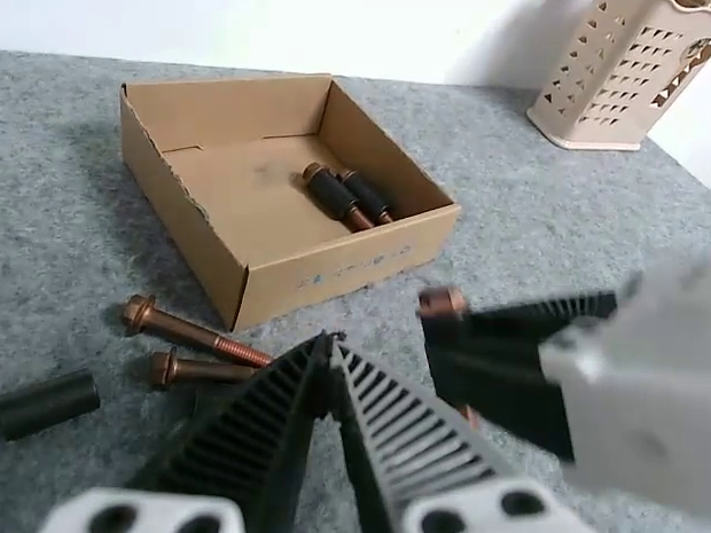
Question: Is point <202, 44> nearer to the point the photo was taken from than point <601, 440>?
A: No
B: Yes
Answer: A

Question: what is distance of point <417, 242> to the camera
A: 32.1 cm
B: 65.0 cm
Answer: A

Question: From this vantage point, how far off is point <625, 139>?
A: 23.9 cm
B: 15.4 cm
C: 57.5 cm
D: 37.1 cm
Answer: C

